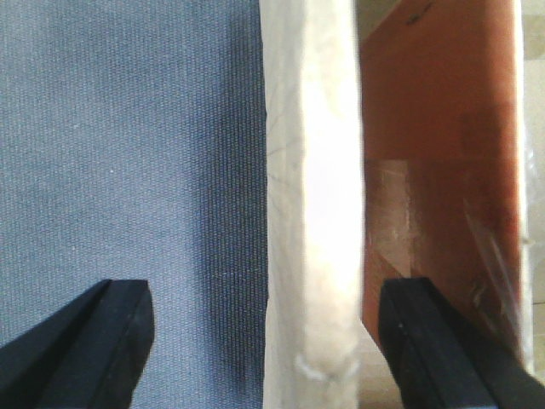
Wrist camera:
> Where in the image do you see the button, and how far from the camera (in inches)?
Not in frame
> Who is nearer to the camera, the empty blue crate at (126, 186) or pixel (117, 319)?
Empty blue crate not found
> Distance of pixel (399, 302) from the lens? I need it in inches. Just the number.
4
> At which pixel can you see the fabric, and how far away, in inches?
(110, 128), 9 inches
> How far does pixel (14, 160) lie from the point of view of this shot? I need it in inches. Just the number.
9
